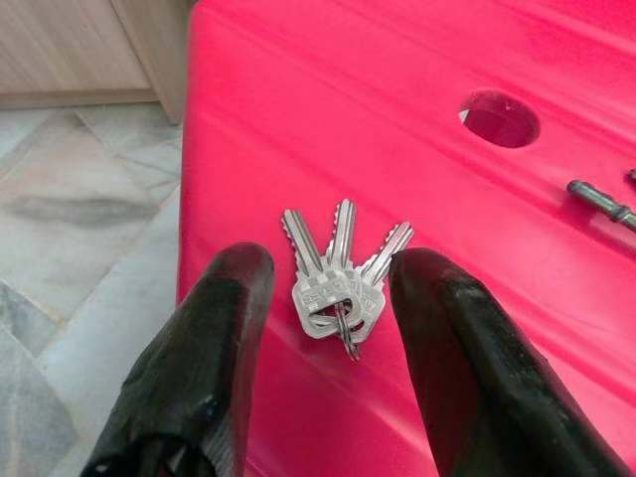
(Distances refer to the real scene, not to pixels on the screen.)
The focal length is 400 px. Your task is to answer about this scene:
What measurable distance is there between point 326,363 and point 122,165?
2.323 ft

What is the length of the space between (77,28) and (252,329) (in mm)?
652

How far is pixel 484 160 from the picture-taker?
15.2 centimetres

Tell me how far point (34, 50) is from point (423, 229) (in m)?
0.689

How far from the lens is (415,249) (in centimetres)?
11.1

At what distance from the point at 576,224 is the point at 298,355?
0.106 m

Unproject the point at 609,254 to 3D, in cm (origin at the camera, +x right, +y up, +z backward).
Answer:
(10.0, -0.7, -13.1)

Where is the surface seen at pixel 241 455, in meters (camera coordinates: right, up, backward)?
(-0.011, -0.036, -0.064)

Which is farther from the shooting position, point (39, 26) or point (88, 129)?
point (88, 129)

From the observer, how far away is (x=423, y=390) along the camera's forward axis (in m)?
0.079

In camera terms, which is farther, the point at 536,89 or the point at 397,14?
the point at 397,14

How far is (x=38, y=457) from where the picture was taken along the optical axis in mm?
509

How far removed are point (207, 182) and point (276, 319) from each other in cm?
6.1

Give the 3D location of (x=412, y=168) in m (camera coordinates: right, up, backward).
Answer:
(0.039, 0.025, -0.151)

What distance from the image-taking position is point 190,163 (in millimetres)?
158

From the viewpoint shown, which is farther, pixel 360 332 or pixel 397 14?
pixel 397 14

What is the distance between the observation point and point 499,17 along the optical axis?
0.188 m

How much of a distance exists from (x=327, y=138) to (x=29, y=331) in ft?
2.036

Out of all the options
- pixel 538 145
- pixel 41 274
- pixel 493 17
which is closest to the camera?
pixel 538 145

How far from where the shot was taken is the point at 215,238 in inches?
5.60

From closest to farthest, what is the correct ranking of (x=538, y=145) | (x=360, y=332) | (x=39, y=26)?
1. (x=360, y=332)
2. (x=538, y=145)
3. (x=39, y=26)

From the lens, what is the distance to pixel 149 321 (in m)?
0.583

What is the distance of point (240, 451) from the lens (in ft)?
0.207
